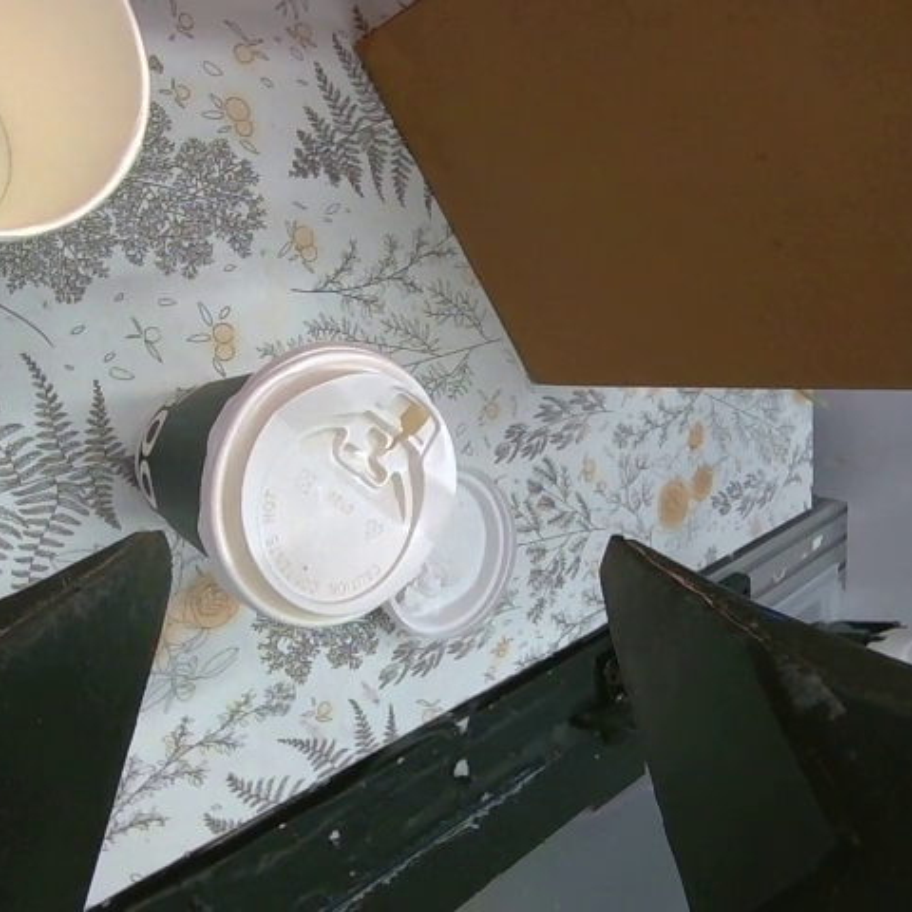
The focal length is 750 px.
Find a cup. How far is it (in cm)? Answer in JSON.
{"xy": [304, 470], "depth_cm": 22.4}
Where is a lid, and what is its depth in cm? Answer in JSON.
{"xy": [453, 597], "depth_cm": 41.0}
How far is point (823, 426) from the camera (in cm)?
73.1
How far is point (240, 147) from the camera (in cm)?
32.1
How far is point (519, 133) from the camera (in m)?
0.325
